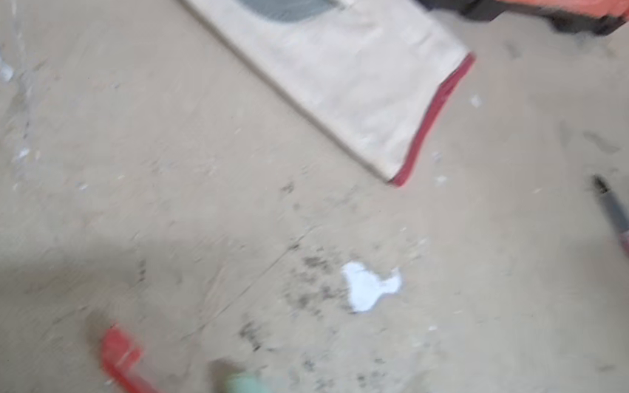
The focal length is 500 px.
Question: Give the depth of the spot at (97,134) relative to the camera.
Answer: 0.195m

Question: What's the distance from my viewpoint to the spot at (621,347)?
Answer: 0.280m

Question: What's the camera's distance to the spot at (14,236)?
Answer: 0.166m

